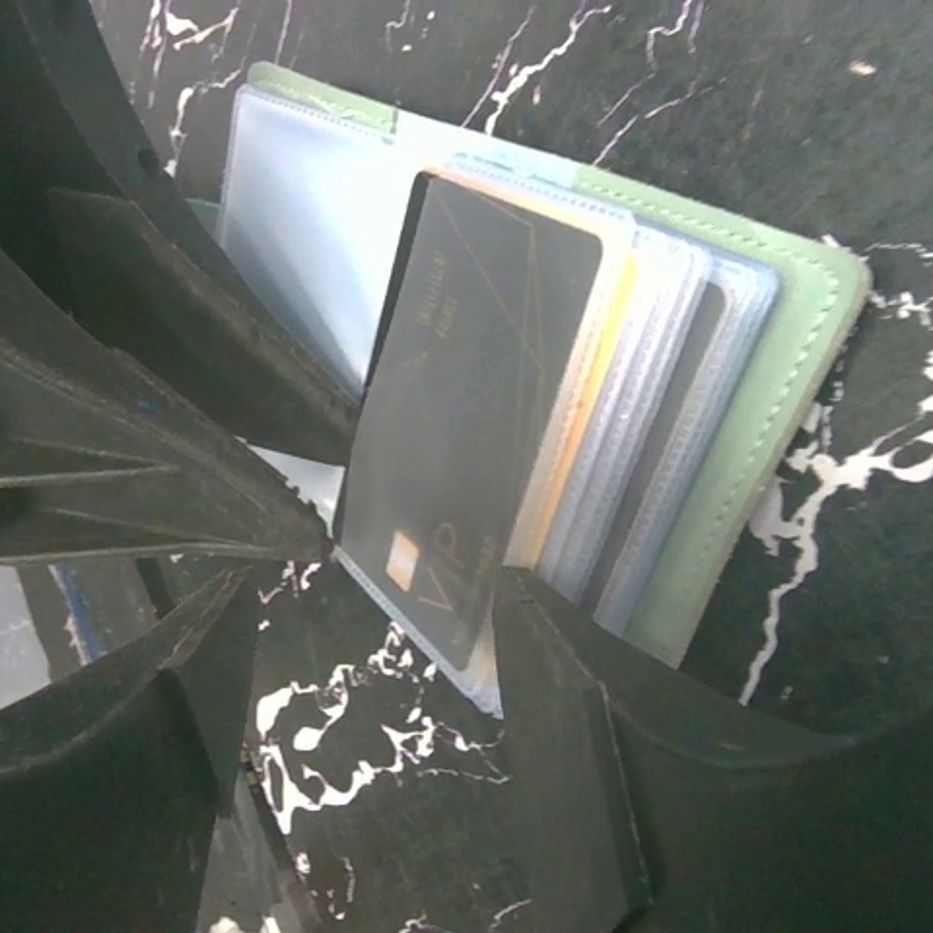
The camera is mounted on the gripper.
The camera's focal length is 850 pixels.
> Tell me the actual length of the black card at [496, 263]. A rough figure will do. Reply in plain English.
Measured end to end, the black card at [496, 263] is approximately 9 cm.
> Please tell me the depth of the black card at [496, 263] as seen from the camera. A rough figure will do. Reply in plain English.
The black card at [496, 263] sits 15 cm from the camera.
